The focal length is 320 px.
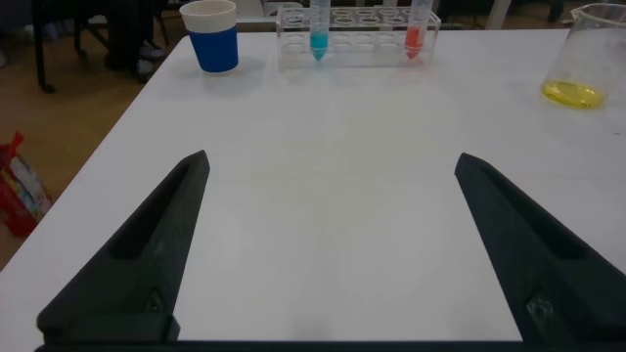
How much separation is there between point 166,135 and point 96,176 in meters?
0.086

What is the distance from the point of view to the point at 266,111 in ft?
1.333

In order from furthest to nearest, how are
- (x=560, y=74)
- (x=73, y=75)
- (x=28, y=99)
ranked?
(x=73, y=75)
(x=28, y=99)
(x=560, y=74)

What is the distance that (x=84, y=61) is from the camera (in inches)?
88.22

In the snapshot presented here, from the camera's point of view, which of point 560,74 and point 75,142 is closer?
point 560,74

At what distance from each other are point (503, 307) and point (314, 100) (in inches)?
12.28

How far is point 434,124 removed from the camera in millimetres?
386

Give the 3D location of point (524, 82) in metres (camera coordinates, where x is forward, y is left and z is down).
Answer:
(0.462, -0.321, -0.137)

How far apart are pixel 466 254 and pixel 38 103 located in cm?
237.7

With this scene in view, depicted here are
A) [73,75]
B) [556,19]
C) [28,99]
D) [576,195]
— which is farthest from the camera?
[556,19]

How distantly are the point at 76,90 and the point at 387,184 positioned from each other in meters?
2.278

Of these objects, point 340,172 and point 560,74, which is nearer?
point 340,172

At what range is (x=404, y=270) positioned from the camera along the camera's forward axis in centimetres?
24.5

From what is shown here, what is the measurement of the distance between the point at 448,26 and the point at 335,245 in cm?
298.2

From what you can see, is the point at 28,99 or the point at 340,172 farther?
the point at 28,99

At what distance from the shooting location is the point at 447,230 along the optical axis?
27.2 centimetres

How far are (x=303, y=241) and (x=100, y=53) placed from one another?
2760 mm

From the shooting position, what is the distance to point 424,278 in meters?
0.240

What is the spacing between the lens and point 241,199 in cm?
29.9

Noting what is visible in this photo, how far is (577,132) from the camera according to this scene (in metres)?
0.372

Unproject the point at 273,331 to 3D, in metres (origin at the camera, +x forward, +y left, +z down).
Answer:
(0.213, 0.023, 0.106)

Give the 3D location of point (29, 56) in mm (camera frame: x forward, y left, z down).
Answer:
(2307, 2050, -877)

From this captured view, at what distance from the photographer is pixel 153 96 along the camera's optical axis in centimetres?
43.9
